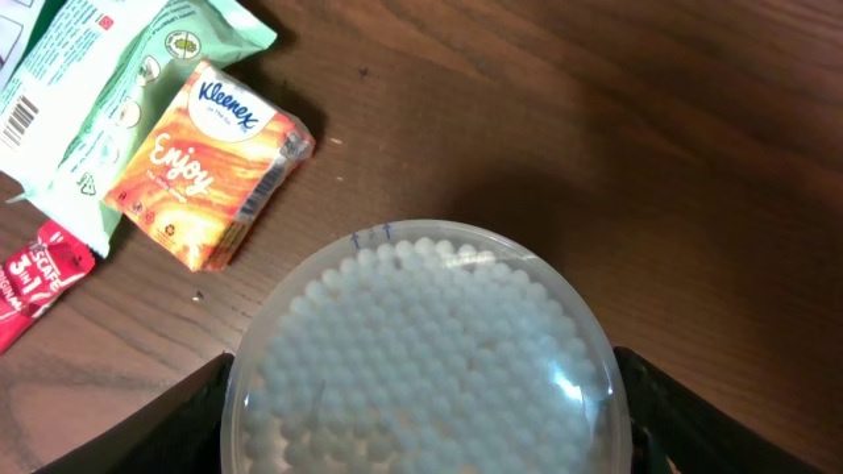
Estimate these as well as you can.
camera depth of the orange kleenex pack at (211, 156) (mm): 171
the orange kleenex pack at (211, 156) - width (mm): 72
